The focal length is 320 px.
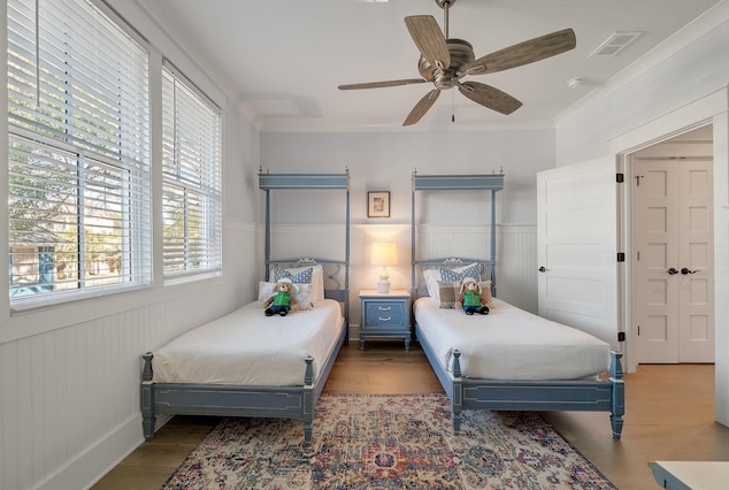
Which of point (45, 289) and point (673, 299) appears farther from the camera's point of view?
point (673, 299)

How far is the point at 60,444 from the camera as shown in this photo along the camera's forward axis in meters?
1.54

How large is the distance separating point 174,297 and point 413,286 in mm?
2709

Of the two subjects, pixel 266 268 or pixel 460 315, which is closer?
pixel 460 315

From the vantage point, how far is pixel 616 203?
315 centimetres

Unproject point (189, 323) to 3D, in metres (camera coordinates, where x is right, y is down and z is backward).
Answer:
(-1.43, 0.64, -2.60)

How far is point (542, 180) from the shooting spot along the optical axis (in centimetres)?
386

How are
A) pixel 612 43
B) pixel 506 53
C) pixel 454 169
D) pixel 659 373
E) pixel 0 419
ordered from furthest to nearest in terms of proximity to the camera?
pixel 454 169, pixel 659 373, pixel 612 43, pixel 506 53, pixel 0 419

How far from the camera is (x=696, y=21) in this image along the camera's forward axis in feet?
7.55

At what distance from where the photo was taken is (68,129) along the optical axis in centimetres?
159

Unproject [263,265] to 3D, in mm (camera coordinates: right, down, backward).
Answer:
(-1366, 272, -4319)

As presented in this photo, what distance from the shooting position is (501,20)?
89.4 inches

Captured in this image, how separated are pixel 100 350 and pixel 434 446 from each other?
80.7 inches

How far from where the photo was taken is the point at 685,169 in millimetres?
3389

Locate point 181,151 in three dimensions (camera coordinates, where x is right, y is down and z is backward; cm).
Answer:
(-150, -77, -260)

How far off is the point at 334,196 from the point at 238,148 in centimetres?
130

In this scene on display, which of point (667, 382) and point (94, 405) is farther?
point (667, 382)

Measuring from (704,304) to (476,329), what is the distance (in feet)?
9.27

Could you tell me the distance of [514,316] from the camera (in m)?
2.97

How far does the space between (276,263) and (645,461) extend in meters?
3.83

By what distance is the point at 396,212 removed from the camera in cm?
431

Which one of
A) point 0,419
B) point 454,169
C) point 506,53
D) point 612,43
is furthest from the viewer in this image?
point 454,169

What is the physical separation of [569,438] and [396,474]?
4.08 ft
